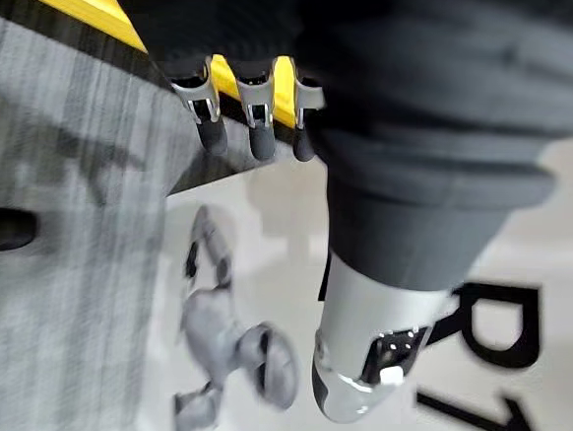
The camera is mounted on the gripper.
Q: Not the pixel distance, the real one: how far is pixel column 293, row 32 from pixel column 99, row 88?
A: 65.2 cm.
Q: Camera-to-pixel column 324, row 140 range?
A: 6.6 cm.
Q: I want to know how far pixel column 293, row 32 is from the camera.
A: 6.2 cm.
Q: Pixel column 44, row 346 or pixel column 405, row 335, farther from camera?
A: Pixel column 44, row 346.
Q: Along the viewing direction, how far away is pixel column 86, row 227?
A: 54.6 cm.
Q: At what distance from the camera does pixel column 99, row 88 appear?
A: 57.8 cm.
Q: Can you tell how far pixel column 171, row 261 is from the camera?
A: 59.2 cm.
